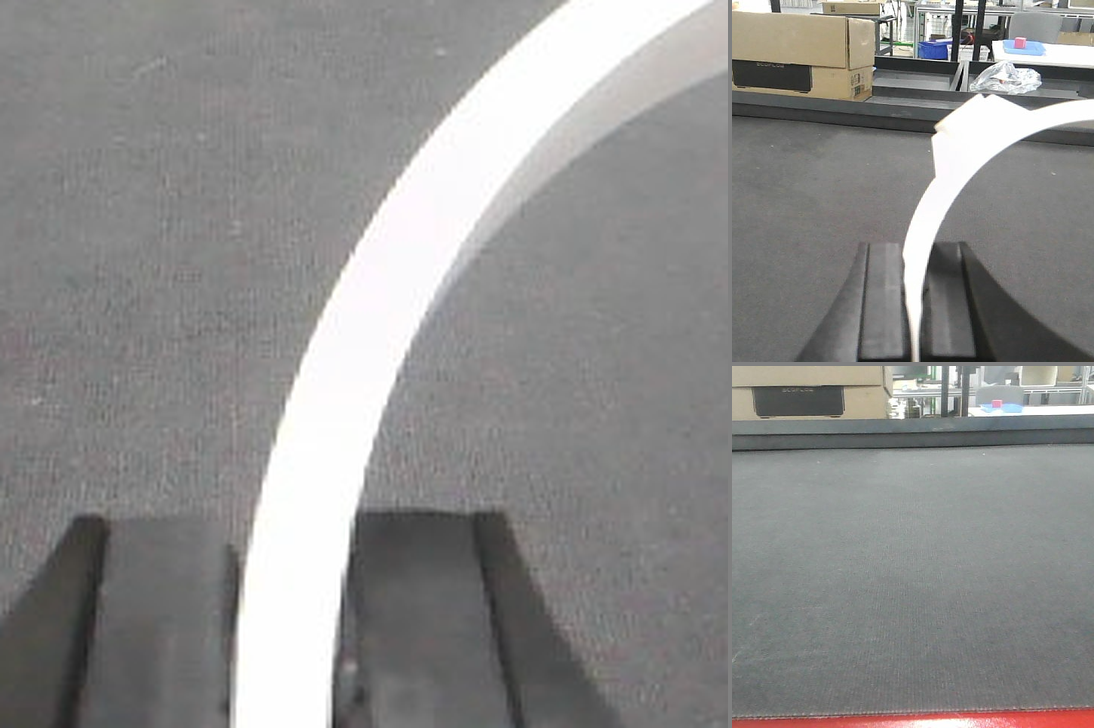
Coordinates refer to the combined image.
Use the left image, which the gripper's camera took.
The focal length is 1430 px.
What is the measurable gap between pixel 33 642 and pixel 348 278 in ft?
0.131

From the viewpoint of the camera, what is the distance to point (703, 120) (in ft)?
2.225

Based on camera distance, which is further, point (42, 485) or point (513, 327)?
point (513, 327)

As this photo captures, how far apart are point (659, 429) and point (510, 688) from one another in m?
0.441

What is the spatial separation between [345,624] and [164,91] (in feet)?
2.001

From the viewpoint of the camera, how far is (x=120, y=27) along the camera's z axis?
724 millimetres

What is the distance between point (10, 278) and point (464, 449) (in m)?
0.195

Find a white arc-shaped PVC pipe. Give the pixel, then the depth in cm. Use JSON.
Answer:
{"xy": [528, 123], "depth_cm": 12.4}

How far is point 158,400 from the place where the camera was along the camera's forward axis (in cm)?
51.7

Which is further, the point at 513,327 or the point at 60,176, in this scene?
the point at 60,176

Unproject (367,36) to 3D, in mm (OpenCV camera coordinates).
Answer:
(3, -168, 727)

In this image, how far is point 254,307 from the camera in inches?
21.97

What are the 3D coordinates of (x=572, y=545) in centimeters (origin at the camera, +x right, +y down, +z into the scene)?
(6.6, 5.7, 47.4)

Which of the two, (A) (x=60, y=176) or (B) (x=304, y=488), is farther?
(A) (x=60, y=176)

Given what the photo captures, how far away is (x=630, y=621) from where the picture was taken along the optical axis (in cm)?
45.5

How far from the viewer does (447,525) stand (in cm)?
10.3

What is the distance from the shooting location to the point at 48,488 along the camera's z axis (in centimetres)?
48.2

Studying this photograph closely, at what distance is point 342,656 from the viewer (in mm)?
91
